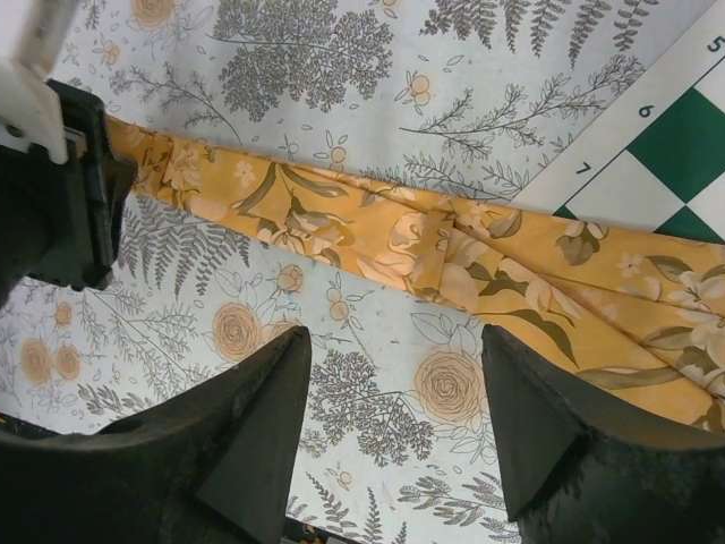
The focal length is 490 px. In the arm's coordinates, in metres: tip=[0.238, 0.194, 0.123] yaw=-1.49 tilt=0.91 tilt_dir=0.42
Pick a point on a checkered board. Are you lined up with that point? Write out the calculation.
Checkered board: at (722, 158)
Where the gripper would land if lowered straight down: (476, 308)
Offset right in the picture ≈ 0.105 m
Offset up in the picture ≈ 0.068 m
Picture right, in the arm's axes = (cos(yaw), sin(yaw)) = (cos(-1.49), sin(-1.49)) = (0.081, -0.997)
Picture up, in the arm's axes = (-sin(yaw), cos(yaw)) = (0.997, 0.081)
Move = offset right · picture right + offset up · picture up = 0.105 · (0.081, -0.997) + 0.068 · (0.997, 0.081) = (0.076, -0.099) m
Goal = tip + move = (0.238, 0.194) + (0.076, -0.099) = (0.314, 0.095) m
Length of the move = √(0.076² + (-0.099)²) = 0.125 m
Lined up (within 0.02 m)? 0.125 ≥ 0.02, so no
